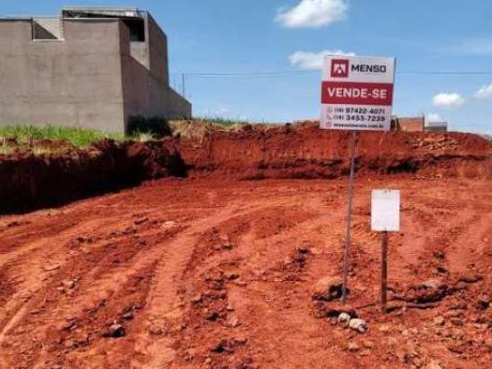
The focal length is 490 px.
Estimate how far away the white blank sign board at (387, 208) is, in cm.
432.4
